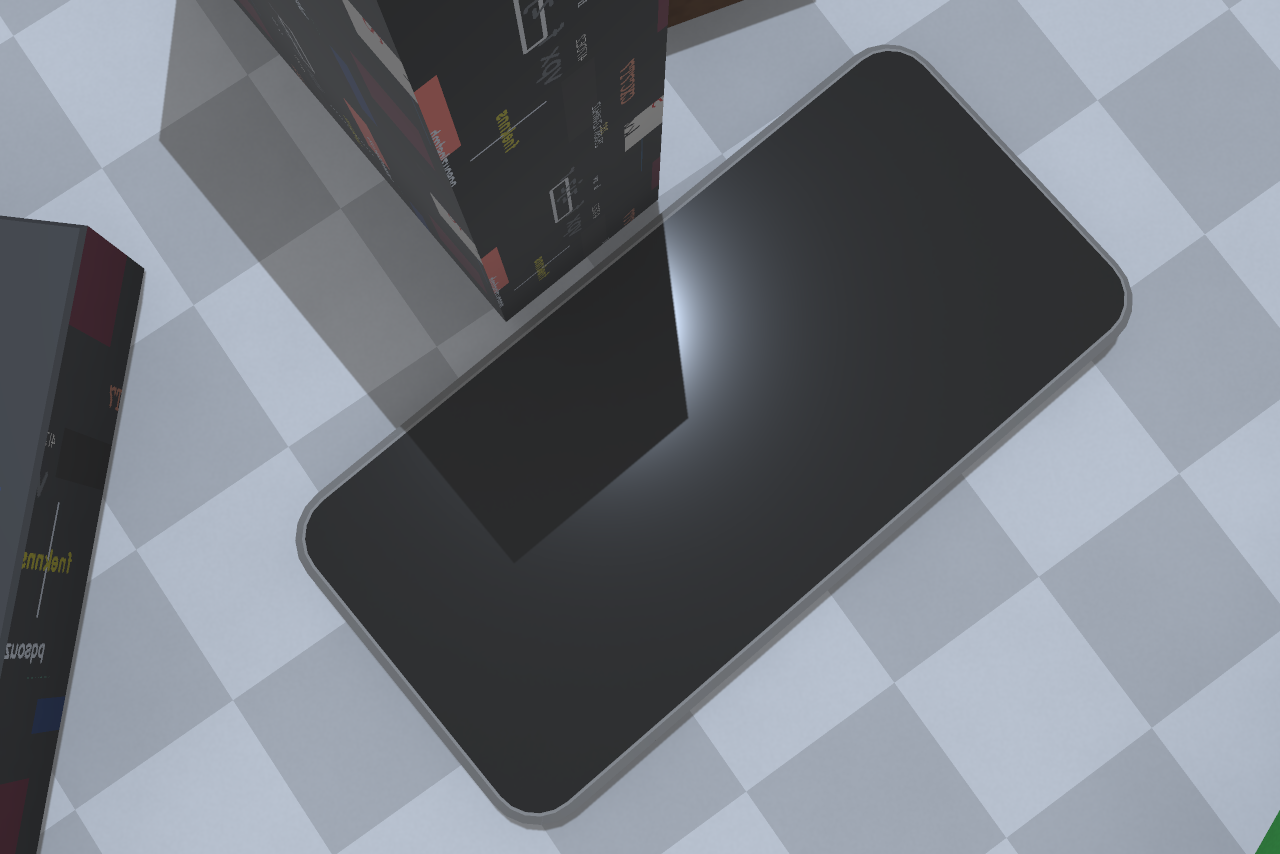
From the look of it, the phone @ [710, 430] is 0.222 meters from the camera.
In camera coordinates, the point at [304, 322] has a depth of 0.234 meters.
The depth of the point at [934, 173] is 0.230 meters.
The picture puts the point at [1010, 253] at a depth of 0.228 meters.
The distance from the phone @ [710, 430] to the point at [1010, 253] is 0.061 meters.
